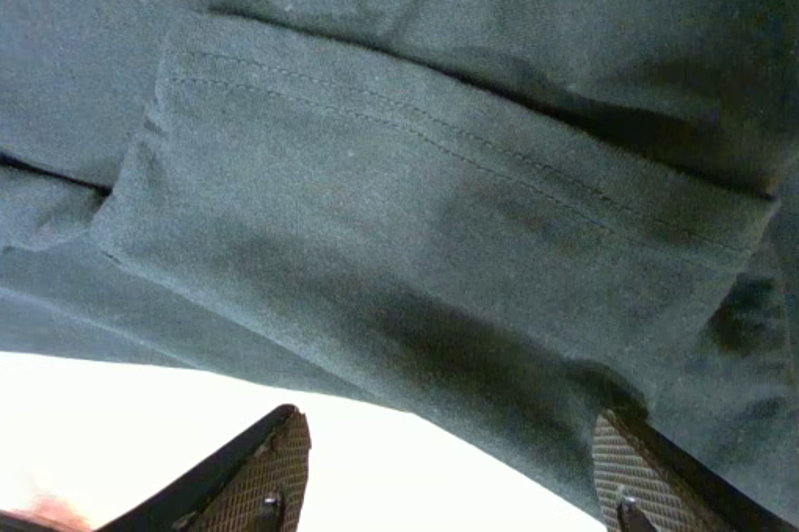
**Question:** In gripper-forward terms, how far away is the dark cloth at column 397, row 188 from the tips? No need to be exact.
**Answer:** Still 8 cm.

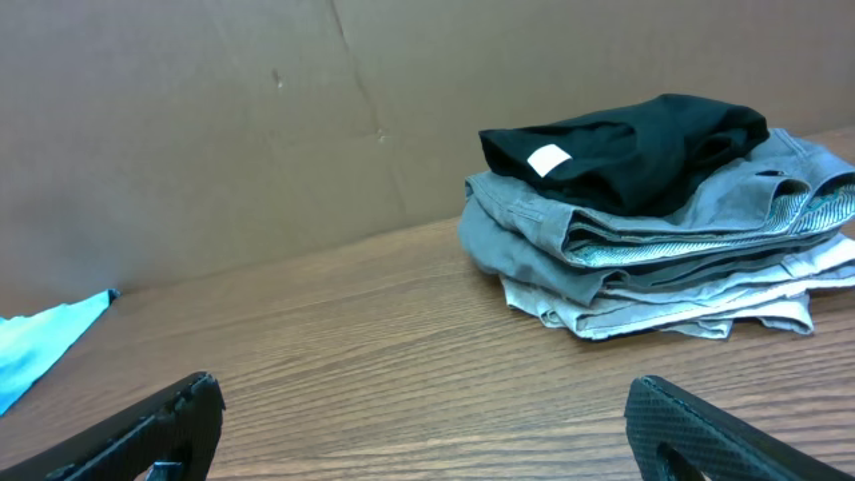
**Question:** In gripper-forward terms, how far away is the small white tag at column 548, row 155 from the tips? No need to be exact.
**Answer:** Still 34 cm.

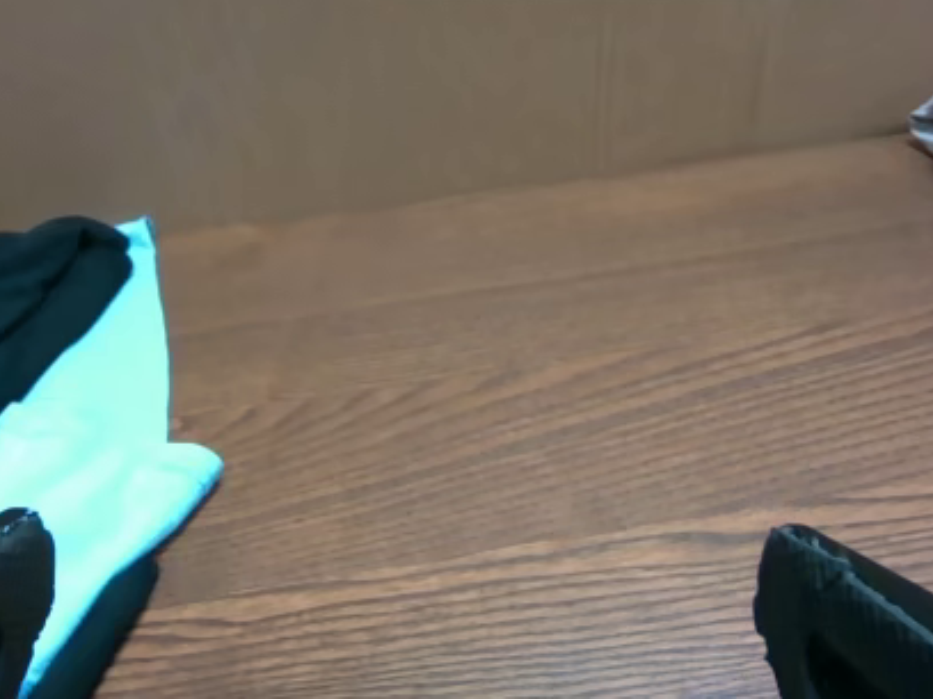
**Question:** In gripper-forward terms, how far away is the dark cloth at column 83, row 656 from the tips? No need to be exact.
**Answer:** Still 11 cm.

